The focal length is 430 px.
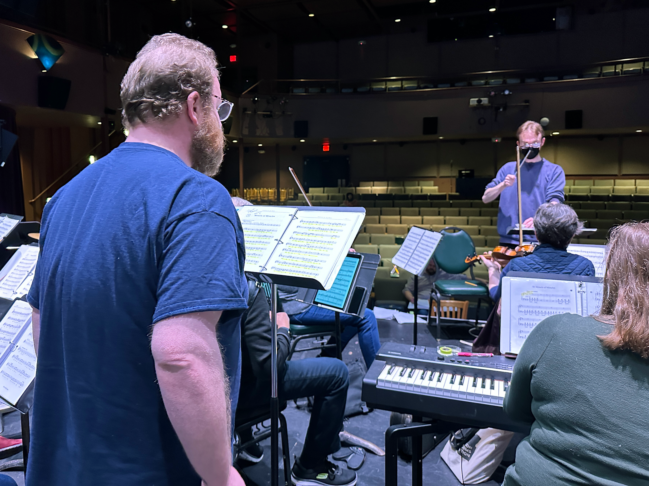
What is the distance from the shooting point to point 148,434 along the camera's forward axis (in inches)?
29.4

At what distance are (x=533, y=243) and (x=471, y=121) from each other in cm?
856

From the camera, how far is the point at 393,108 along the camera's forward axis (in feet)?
36.7

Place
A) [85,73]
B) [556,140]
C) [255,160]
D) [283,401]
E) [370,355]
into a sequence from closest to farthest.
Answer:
[283,401] < [370,355] < [85,73] < [556,140] < [255,160]

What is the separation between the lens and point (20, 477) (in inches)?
79.2

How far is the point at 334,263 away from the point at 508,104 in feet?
34.7

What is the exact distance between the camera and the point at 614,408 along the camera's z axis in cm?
86

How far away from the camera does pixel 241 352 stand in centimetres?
150

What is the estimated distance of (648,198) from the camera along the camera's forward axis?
9258mm

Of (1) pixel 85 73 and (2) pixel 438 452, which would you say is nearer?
(2) pixel 438 452

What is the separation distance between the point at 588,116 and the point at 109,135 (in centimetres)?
1044

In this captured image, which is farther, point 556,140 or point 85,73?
point 556,140

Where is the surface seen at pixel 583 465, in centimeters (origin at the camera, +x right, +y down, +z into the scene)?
(53, 46, 89)

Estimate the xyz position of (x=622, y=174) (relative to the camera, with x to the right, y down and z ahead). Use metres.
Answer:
(8.00, -1.84, 11.66)

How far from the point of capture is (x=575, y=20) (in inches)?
459

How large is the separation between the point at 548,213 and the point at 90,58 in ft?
26.2

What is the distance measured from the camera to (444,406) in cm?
135

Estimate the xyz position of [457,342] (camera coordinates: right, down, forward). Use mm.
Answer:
(1187, 893, 3881)

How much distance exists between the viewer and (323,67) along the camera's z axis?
13.8 metres

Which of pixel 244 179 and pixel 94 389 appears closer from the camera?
pixel 94 389

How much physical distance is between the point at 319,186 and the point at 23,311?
489 inches

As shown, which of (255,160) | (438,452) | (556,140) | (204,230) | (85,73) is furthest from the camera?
(255,160)

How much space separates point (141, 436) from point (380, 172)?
13188 mm
